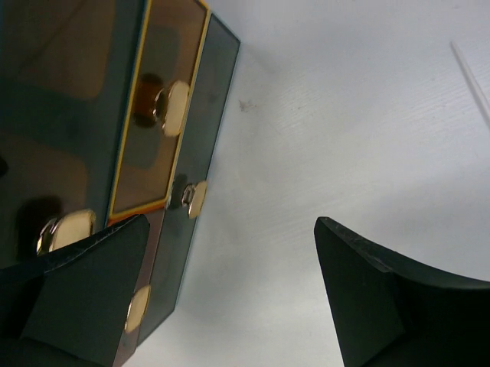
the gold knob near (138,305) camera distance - 10.4 inches.
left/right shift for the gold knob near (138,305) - 3.4 inches left.
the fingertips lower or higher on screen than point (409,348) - Higher.
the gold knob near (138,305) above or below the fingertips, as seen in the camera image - Below.
